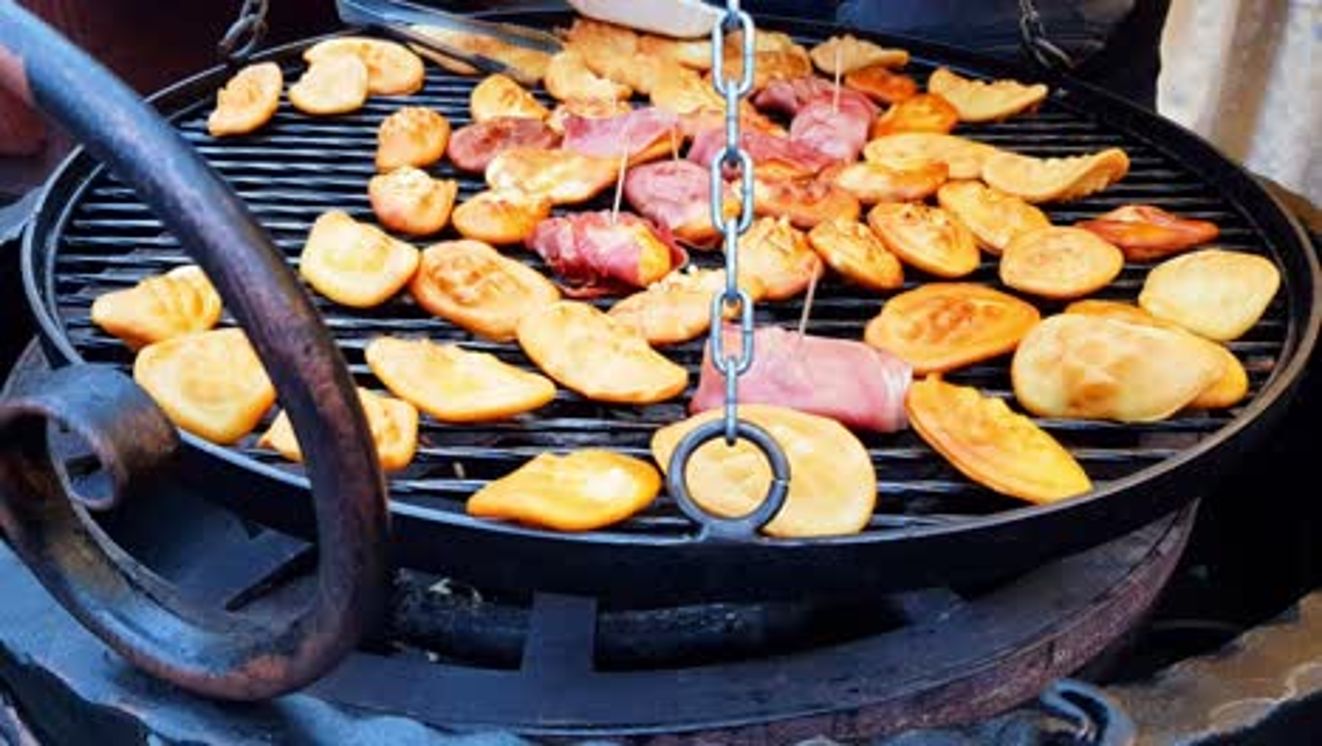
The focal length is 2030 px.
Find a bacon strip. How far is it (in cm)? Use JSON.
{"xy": [814, 380], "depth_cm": 113.4}
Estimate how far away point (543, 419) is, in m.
1.144
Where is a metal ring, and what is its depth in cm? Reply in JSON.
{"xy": [741, 521], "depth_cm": 99.1}
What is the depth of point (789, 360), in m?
1.146
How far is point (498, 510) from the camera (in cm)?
102.5
